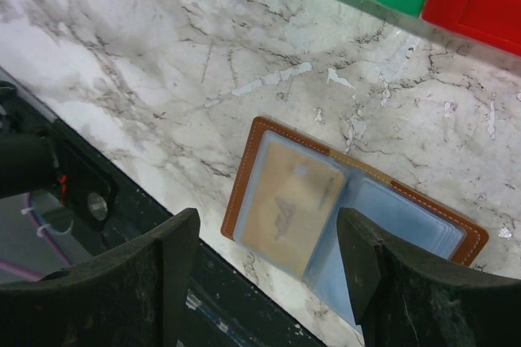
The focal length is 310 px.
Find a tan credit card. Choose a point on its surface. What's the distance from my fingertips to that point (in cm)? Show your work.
Where the fingertips would meet: at (268, 214), depth ≈ 14.9 cm
Tan credit card: at (299, 188), depth ≈ 20.8 cm
Ahead = object depth - fingertip depth = 20.8 - 14.9 = 5.9 cm
Right of the fingertips ≈ 1.7 cm
Down from the fingertips ≈ -1.0 cm
Total distance = √(ahead² + right² + down²) = √(5.9² + 1.7² + (-1.0)²) = 6.2 cm
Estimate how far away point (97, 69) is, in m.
0.286
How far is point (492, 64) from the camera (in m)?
0.157
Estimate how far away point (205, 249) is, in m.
0.280
